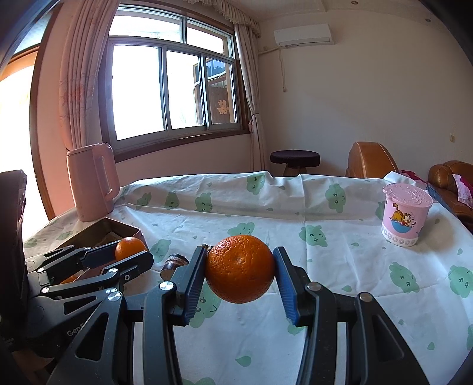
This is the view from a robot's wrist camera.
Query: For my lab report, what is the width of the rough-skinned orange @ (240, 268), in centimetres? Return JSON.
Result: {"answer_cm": 4.2}
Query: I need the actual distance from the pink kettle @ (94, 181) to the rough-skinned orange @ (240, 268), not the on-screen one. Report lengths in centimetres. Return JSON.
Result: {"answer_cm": 51.9}
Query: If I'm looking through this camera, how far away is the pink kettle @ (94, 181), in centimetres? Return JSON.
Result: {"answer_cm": 39.6}
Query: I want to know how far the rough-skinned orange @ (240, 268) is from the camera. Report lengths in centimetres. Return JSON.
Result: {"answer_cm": 9.8}
